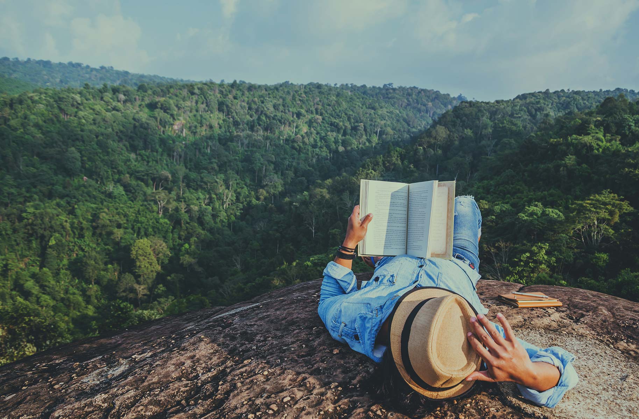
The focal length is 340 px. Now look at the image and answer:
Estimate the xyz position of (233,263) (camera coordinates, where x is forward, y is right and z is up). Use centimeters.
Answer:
(3747, -961, -600)

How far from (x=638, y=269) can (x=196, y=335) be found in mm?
14166

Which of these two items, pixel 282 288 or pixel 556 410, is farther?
pixel 282 288

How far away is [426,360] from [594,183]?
22.5 m

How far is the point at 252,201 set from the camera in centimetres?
5622

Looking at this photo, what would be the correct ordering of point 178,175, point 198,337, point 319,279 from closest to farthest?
point 198,337
point 319,279
point 178,175

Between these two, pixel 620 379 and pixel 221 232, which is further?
pixel 221 232

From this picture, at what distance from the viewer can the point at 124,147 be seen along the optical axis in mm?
57594

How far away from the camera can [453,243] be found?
231 centimetres

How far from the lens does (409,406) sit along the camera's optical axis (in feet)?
5.30

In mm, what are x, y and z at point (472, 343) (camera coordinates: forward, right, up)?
(1357, 620, -542)

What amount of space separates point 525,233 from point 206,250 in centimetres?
3623

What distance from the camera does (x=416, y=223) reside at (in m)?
2.14

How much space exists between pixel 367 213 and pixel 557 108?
80479 millimetres

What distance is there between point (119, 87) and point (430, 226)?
294 feet

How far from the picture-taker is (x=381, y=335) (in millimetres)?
1756

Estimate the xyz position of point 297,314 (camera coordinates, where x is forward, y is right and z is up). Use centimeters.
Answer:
(296, -19, -93)

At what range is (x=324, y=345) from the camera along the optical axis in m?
2.28

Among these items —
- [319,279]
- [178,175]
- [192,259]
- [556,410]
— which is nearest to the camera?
[556,410]

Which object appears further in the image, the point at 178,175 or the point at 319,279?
the point at 178,175

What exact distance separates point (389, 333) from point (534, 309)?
2.09 metres

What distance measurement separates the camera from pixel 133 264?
37219mm

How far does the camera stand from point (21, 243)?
120 ft
